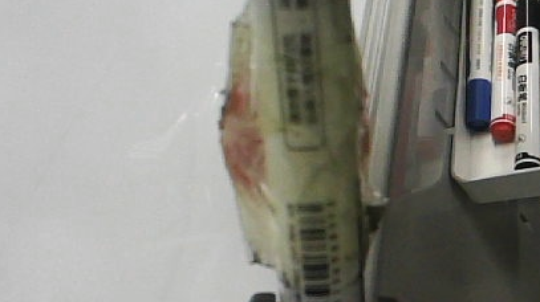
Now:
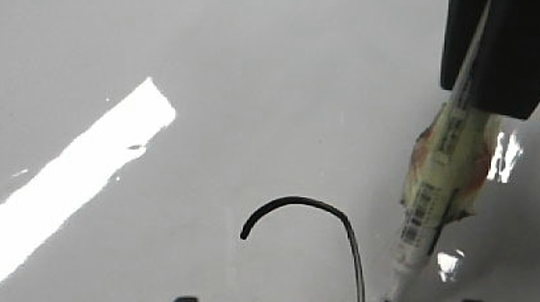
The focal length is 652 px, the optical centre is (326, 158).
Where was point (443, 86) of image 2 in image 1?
moved
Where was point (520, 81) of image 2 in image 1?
moved
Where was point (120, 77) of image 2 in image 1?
out of view
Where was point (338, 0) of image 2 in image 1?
out of view
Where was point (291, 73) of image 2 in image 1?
out of view
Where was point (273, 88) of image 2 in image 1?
out of view
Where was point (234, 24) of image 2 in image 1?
out of view
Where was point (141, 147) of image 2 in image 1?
out of view
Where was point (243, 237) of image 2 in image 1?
out of view
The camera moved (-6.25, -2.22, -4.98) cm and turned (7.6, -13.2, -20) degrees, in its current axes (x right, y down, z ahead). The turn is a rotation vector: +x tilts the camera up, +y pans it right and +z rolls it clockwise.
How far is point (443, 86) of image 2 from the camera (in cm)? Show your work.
Match in image 1: it moved, so can't triangulate
Depth ≈ 23.7 cm
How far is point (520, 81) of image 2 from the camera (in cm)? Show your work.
Match in image 1: it moved, so can't triangulate
Depth ≈ 20.8 cm
